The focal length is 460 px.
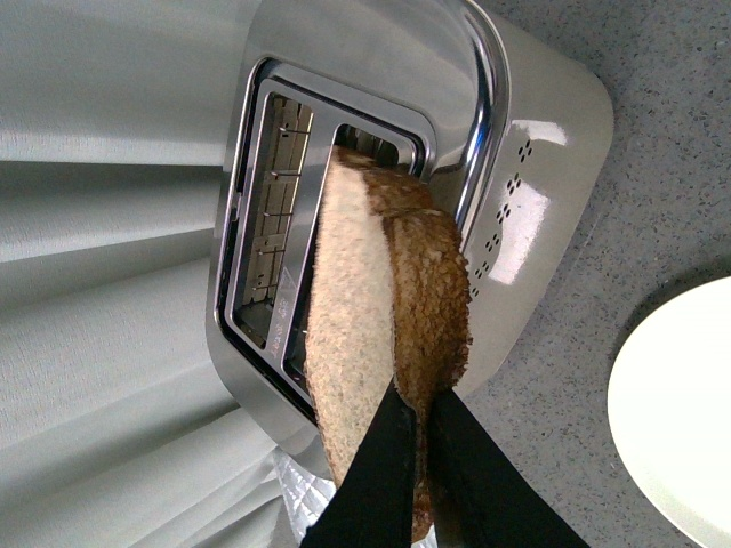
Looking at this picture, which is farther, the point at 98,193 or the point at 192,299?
the point at 192,299

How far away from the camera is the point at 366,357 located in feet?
0.410

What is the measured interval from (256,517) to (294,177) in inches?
22.35

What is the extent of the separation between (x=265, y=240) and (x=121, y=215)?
103 mm

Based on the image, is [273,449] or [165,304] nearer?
[165,304]

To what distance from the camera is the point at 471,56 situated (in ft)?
0.508

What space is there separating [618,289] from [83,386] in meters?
0.369

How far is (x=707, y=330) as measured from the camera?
0.270 m

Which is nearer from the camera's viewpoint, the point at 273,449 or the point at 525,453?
the point at 525,453

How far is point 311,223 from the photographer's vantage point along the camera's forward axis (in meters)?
0.220

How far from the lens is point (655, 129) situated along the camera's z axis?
27.3 cm

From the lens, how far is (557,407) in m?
0.347

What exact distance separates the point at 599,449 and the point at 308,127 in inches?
11.92

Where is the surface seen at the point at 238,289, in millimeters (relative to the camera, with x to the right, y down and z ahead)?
(-78, 6, 276)

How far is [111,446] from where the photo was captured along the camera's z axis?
406mm

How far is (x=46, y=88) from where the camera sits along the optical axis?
241mm

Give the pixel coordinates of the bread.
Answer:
[366,297]

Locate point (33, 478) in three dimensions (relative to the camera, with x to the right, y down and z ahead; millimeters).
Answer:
(-264, 159, 358)
